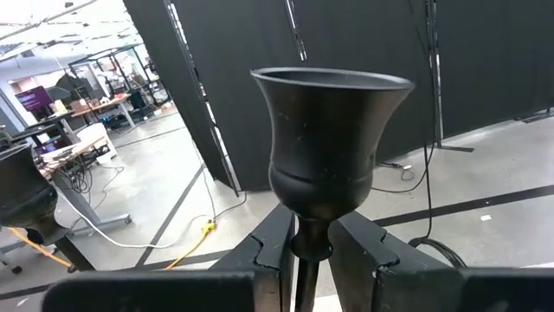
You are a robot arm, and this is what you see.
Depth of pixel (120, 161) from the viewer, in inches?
182 in
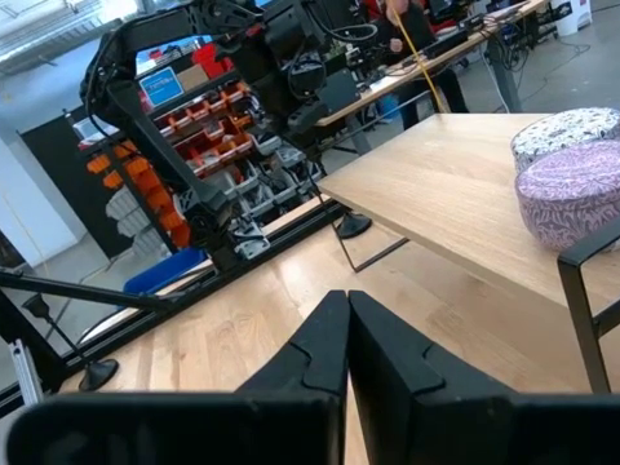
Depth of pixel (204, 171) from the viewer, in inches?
96 in
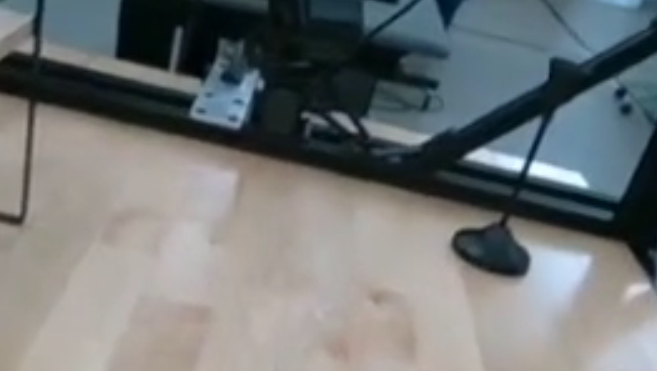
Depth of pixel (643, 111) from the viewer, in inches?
195 in
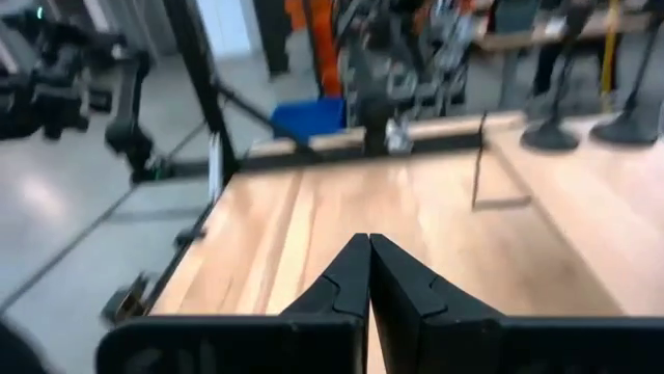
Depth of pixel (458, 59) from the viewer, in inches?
89 in
